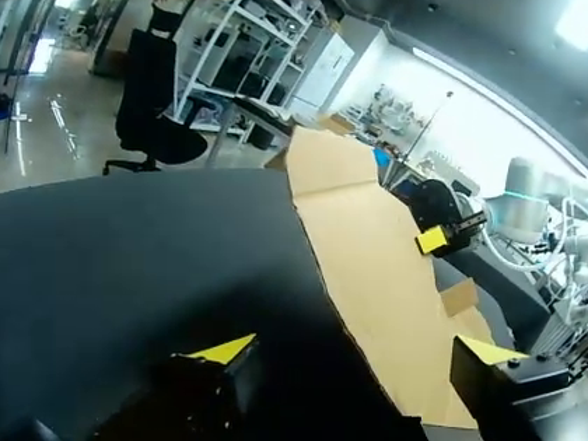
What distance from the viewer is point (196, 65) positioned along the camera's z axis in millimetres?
2463

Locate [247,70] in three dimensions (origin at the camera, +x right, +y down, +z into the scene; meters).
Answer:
(-0.569, -1.592, 2.858)

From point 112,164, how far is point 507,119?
520.6cm

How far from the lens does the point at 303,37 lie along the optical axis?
3373mm

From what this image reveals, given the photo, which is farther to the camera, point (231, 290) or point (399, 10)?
point (399, 10)

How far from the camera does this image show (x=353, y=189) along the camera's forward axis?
0.783 feet

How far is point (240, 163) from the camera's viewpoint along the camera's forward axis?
3.014 meters

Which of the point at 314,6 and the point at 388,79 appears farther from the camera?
the point at 388,79

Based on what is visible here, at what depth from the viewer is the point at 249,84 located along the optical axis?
316.0 cm

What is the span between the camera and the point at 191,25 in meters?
2.444

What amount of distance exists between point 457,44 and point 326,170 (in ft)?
16.169

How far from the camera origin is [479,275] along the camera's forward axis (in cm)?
106.9

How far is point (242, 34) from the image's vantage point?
241.6cm

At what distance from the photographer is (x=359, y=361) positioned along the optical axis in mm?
277

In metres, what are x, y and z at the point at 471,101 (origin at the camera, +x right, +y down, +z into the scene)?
(2.790, -2.044, 3.928)

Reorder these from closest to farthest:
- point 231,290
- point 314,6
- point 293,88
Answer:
point 231,290
point 314,6
point 293,88

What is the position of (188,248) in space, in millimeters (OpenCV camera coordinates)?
(-121, 30, 320)

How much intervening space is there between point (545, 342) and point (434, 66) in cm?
453.5

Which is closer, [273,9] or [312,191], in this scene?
[312,191]

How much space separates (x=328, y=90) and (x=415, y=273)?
4472mm

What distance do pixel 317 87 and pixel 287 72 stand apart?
0.544 meters

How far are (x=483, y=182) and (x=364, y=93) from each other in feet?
8.321

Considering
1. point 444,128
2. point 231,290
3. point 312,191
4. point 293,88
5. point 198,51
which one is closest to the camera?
point 312,191
